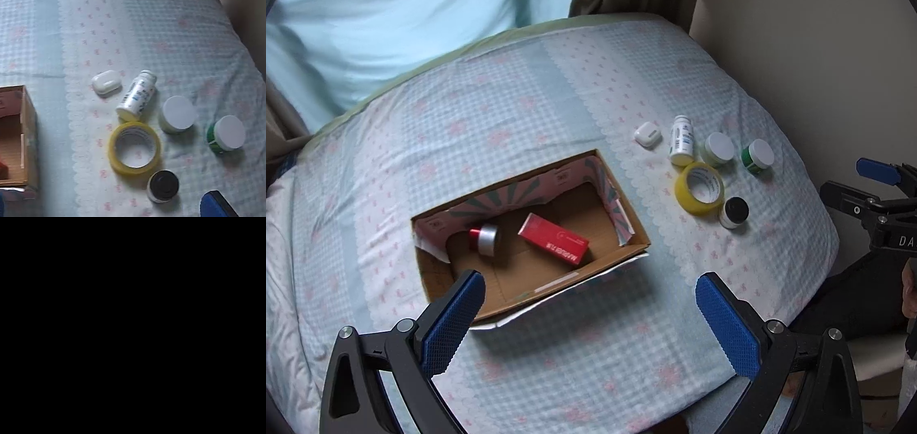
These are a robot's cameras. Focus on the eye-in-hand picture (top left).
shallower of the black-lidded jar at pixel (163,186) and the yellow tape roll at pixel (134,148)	The black-lidded jar
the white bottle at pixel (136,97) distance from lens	17in
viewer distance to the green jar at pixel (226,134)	16in
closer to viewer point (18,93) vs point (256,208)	Point (18,93)
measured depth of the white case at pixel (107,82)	18in
